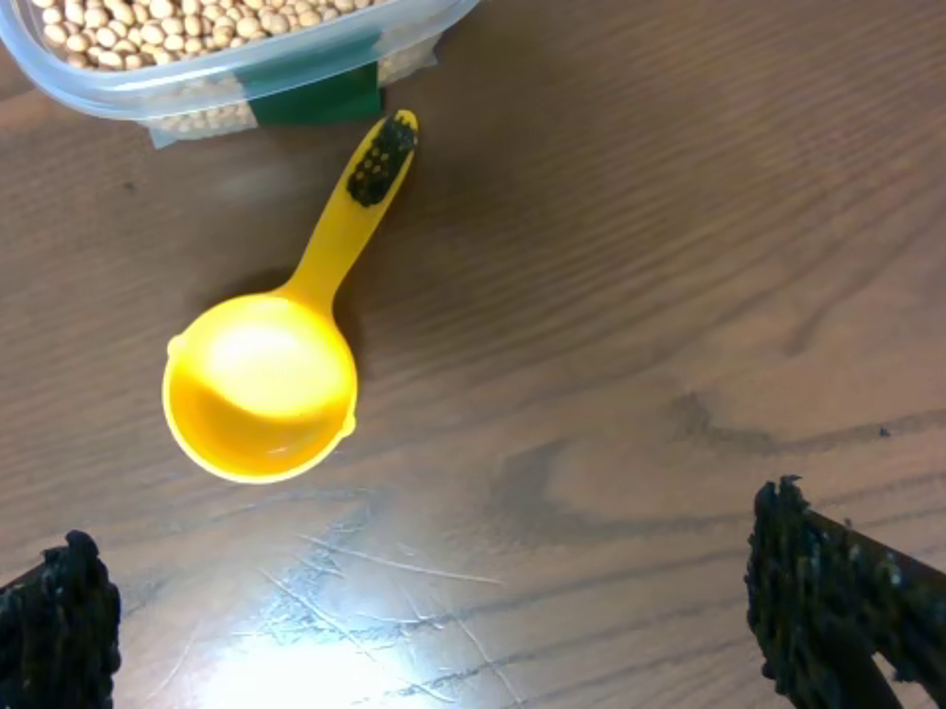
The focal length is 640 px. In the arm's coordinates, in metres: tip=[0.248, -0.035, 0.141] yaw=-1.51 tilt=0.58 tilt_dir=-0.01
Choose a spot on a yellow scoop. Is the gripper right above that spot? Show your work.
Yellow scoop: at (259, 371)
Going straight down, the gripper lands at: (391, 500)
Error right in the image ≈ -0.047 m
Error up in the image ≈ 0.047 m
Image right, in the arm's axes = (cos(yaw), sin(yaw)) = (cos(-1.51), sin(-1.51)) = (0.061, -0.998)
Image up, in the arm's axes = (-sin(yaw), cos(yaw)) = (0.998, 0.061)
Move = error right × image right + error up × image up = -0.047 × (0.061, -0.998) + 0.047 × (0.998, 0.061) = (0.044, 0.050) m
New position = tip + move = (0.248, -0.035) + (0.044, 0.050) = (0.292, 0.015) m
Distance to move = √(0.044² + 0.050²) = 0.067 m
Lined up (within 0.02 m)? 0.067 ≥ 0.02, so no
